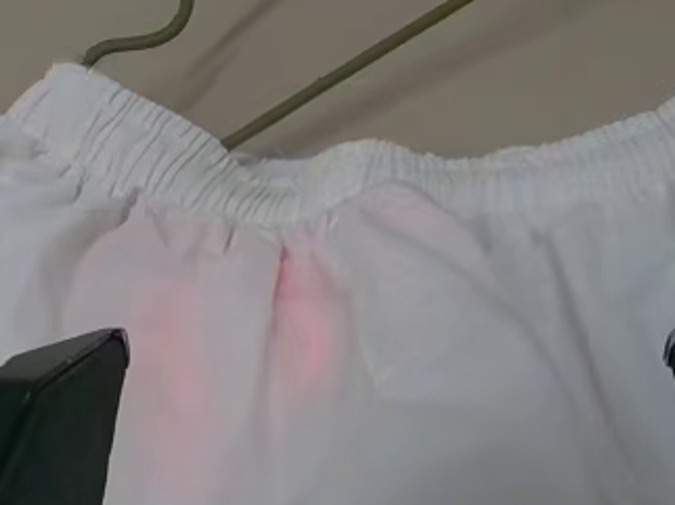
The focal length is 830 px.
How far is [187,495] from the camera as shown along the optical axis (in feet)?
0.575

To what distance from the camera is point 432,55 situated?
0.891ft

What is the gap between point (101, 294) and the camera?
0.698 feet

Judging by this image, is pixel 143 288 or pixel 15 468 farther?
pixel 143 288

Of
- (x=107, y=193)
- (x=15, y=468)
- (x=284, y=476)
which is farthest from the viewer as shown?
(x=107, y=193)

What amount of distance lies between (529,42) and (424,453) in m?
0.152

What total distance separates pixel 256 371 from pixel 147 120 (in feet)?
0.321

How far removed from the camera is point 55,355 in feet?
0.294

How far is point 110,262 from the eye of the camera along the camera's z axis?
219 millimetres

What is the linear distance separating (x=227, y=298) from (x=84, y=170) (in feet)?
0.221

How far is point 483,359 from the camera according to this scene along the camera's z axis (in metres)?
0.182

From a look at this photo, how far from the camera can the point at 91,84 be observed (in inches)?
10.18

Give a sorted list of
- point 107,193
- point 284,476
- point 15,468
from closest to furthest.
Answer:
point 15,468
point 284,476
point 107,193

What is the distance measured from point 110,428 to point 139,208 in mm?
138

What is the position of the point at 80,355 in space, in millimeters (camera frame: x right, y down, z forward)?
(-28, 11, 89)

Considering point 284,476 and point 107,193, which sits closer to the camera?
point 284,476

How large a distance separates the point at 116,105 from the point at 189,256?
6.6 cm

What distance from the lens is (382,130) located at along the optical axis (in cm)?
25.5

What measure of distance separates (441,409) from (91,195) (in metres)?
0.119

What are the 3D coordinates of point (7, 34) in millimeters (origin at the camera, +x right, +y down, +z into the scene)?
(-130, -86, 329)

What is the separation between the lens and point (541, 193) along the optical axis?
0.693 feet

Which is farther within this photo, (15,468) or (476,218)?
(476,218)

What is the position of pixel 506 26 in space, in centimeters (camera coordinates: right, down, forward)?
(5.5, -7.3, 27.4)
